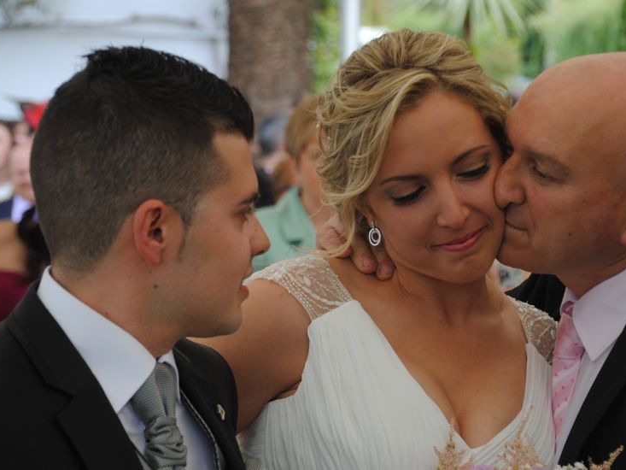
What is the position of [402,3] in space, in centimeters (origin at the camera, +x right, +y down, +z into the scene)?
(146, -377, 1510)

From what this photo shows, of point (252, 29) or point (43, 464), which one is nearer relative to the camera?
point (43, 464)

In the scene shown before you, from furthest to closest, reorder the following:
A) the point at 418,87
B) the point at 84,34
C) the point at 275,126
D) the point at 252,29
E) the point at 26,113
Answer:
the point at 84,34, the point at 252,29, the point at 275,126, the point at 26,113, the point at 418,87

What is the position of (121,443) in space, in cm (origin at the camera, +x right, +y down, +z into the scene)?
(-42, 46, 202)

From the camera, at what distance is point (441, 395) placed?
3.06 m

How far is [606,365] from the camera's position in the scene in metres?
2.81

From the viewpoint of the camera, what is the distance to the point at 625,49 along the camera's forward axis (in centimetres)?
1009

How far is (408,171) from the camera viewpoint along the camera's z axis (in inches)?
116

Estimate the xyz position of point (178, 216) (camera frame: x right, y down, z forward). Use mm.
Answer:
(-322, -44, 2211)

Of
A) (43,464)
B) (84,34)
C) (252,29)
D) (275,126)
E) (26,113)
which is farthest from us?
(84,34)

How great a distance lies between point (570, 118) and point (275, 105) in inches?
325

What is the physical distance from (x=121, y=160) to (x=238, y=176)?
0.34 meters

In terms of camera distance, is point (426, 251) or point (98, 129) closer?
point (98, 129)

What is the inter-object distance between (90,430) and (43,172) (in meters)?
0.61

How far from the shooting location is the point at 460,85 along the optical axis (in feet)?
9.86

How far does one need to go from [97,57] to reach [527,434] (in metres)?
1.81

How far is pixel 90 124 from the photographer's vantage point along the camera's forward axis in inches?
83.5

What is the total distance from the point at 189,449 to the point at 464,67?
1.54m

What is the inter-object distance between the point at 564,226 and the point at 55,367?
5.56 ft

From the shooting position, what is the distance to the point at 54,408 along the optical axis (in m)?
1.98

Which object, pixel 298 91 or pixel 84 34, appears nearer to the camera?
pixel 298 91

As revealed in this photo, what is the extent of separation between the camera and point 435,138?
293 cm

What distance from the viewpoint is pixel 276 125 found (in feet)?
29.8
